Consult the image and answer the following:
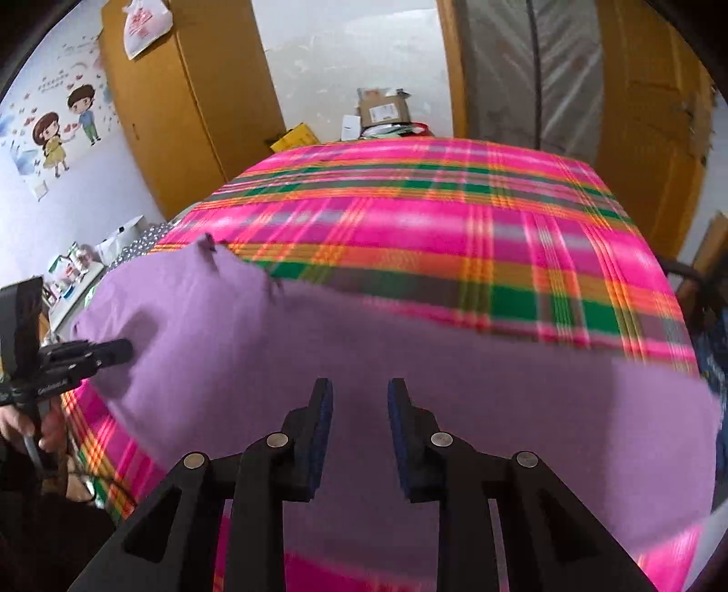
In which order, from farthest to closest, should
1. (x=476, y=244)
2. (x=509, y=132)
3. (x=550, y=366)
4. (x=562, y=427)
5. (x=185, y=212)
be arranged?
(x=509, y=132) → (x=185, y=212) → (x=476, y=244) → (x=550, y=366) → (x=562, y=427)

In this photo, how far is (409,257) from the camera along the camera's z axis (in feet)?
0.793

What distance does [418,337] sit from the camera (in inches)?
6.67

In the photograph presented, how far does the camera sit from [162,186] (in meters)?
1.106

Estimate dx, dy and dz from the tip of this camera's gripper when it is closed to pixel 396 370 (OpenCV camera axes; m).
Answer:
(0.018, -0.004, 0.029)

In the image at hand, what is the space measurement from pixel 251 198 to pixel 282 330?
340mm

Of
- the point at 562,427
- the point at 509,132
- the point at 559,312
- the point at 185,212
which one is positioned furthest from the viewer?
the point at 509,132

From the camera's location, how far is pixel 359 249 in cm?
26.2

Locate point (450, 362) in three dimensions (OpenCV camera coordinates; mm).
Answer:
(50, 29, 155)

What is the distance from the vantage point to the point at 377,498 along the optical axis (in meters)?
0.116

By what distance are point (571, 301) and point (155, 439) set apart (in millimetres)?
336

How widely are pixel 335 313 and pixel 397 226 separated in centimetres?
13.7

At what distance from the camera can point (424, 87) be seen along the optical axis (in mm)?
953

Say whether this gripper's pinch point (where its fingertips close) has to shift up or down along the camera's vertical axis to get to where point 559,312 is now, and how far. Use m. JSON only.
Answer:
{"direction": "up", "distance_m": 0.037}

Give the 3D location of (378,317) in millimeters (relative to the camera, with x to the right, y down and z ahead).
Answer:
(9, 3, 183)

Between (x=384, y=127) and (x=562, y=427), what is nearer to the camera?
(x=562, y=427)

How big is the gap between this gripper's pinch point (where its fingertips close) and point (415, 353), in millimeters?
46

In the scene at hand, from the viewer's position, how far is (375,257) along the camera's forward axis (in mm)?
250

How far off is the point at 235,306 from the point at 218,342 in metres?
0.035

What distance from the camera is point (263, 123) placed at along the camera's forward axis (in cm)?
118.6

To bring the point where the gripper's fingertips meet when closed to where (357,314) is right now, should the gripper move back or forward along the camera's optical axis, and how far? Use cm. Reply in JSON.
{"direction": "forward", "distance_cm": 5.8}

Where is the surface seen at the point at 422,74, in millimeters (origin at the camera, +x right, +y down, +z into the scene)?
(264, -1071, 906)

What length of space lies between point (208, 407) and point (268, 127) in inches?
61.90

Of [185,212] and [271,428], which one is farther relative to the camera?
[185,212]

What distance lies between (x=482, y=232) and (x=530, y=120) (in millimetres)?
1466

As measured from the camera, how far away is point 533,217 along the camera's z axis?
0.846ft
